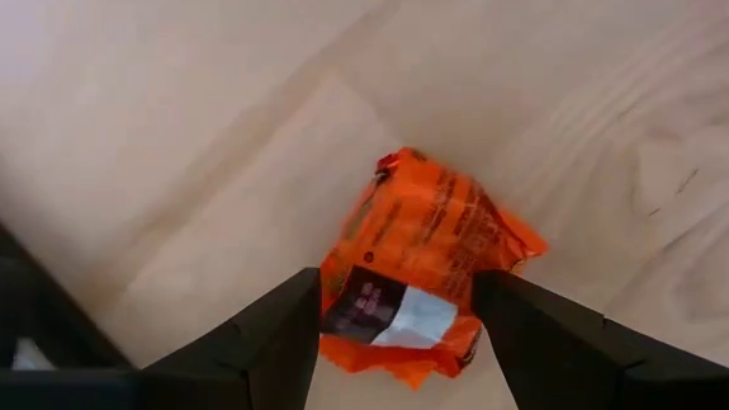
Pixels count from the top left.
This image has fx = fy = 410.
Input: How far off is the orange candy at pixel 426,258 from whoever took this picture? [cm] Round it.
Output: Close to 10 cm.
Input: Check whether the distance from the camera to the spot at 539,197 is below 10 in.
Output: Yes
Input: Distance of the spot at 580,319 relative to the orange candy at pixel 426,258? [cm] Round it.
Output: Close to 4 cm.
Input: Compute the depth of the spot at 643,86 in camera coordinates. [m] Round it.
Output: 0.10 m.
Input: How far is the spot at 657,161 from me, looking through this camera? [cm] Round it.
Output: It's about 10 cm away.
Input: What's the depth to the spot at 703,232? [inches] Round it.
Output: I'd say 4 in.
